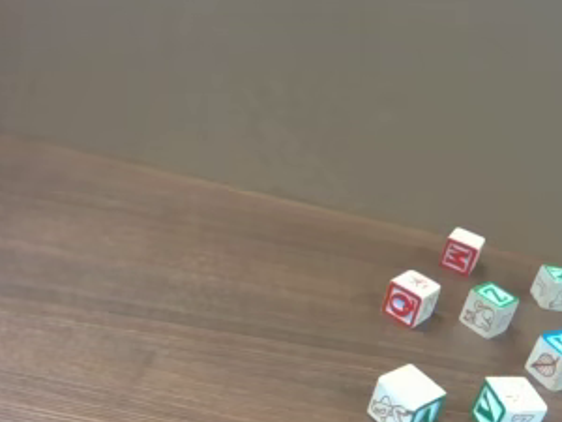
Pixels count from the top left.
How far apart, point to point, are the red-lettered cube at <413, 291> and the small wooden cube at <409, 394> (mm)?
120 mm
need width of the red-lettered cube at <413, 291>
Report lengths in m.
0.038 m
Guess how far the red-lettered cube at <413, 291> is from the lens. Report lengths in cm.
45.2 cm
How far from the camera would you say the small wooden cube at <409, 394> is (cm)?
34.9 cm
